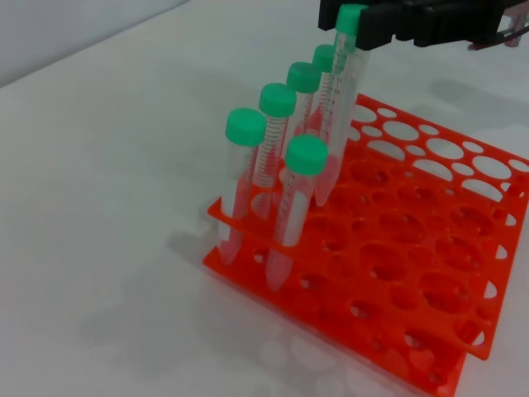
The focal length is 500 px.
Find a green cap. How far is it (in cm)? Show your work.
Position in the image: (306, 159)
Endpoints: (286, 151), (325, 158)
Apparent size = sqrt((325 - 286)^2 + (158 - 151)^2) = 40 px
True size ≈ 1.9 cm
Distance from the camera = focal length * true size / apparent size = 500 * 1.9 / 40 = 23.8 cm
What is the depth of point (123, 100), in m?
0.47
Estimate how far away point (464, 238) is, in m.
0.32
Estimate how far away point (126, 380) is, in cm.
26.8
